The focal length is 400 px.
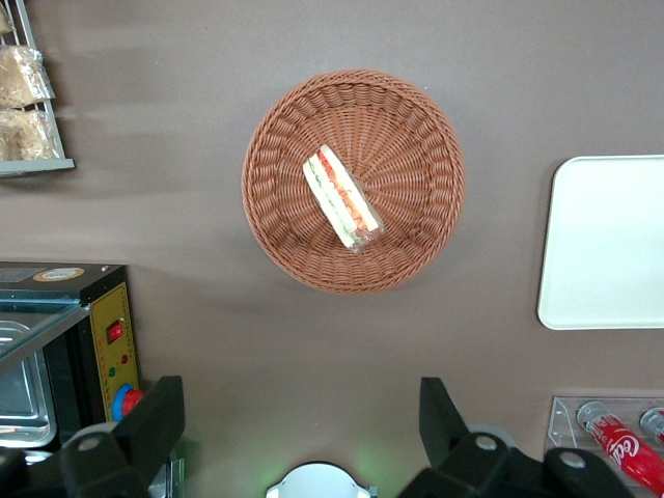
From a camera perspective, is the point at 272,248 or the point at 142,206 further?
the point at 142,206

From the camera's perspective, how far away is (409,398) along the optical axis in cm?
68.0

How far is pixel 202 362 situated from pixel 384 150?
1.468 feet

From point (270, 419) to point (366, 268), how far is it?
12.93 inches

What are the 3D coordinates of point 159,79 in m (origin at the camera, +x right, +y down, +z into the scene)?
(-0.242, -0.241, 0.551)

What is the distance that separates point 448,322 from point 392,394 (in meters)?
0.159

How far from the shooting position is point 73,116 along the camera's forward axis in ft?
1.855

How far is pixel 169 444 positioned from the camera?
0.137 m

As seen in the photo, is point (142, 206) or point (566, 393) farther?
point (566, 393)

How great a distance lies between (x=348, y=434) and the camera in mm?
702

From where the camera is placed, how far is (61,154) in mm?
561

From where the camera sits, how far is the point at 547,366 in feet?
2.164

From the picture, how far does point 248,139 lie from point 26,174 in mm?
334

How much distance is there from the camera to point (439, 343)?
0.651m

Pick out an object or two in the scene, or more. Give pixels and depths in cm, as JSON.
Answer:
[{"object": "wicker basket", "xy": [415, 134], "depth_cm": 54.9}, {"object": "desk", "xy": [312, 333], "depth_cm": 65.0}]

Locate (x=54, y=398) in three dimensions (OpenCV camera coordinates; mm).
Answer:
(-376, 194, 537)

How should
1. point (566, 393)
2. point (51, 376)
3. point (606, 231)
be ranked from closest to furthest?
point (51, 376) < point (606, 231) < point (566, 393)

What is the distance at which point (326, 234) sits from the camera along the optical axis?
0.593 m
